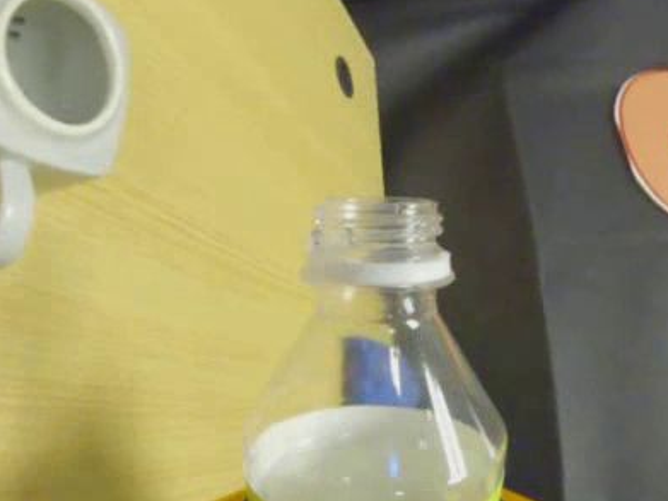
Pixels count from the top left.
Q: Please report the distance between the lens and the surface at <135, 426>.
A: Approximately 0.242 m.
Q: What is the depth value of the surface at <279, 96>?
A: Approximately 0.506 m.
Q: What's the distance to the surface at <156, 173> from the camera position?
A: Approximately 0.311 m.
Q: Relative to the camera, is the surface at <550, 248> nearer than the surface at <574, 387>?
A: Nope.
